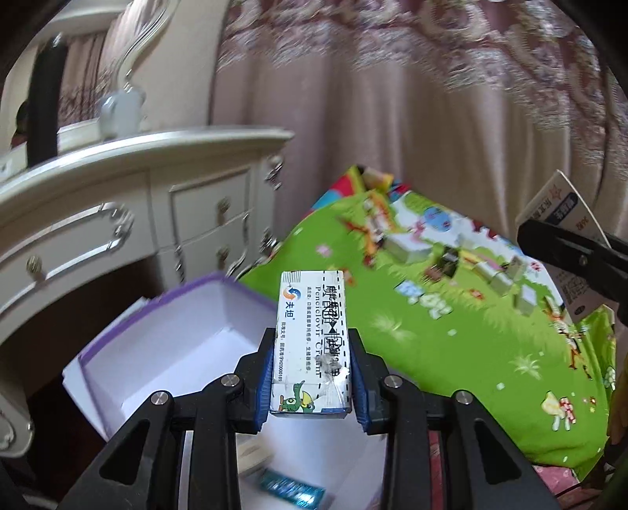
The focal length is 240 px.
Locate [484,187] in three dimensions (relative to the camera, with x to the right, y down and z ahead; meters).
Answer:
(0.521, -0.247, 0.549)

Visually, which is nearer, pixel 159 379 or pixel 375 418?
pixel 375 418

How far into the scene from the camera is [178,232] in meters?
0.384

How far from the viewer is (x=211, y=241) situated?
1.517 ft

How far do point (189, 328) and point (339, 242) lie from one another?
0.865 ft

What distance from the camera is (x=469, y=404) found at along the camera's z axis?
5.7 centimetres

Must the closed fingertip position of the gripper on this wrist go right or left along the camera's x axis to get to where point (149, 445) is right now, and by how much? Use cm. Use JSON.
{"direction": "left", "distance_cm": 4.5}

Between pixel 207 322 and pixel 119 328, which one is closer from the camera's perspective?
pixel 119 328

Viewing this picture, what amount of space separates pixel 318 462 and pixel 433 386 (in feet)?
0.542

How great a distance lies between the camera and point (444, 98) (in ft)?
1.528

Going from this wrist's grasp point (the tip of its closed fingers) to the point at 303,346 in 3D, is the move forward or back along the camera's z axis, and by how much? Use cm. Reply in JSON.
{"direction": "back", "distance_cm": 2.7}

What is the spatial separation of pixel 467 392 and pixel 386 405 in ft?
0.099

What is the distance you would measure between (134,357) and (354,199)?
463 millimetres

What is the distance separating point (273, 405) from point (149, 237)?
1.234 ft

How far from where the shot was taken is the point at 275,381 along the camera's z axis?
0.093 meters

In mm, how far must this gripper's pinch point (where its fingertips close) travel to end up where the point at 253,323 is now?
226

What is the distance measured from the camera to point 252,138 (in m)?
0.410

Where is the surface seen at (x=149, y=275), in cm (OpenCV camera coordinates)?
(-31.7, 1.1, 40.3)

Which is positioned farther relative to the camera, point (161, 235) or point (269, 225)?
point (269, 225)

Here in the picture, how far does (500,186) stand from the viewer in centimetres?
51.9

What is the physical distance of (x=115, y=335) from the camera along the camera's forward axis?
21.1 centimetres

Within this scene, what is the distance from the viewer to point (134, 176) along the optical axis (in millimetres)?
273

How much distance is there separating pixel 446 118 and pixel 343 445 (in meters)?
0.782

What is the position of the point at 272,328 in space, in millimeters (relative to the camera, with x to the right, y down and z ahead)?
(-18, 28, 114)

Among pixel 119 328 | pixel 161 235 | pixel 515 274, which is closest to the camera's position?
pixel 119 328

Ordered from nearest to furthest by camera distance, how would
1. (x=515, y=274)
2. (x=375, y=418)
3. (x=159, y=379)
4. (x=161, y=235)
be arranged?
(x=375, y=418), (x=159, y=379), (x=161, y=235), (x=515, y=274)

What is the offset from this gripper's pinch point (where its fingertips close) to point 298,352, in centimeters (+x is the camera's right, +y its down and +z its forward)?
(-0.5, 0.1, -2.9)
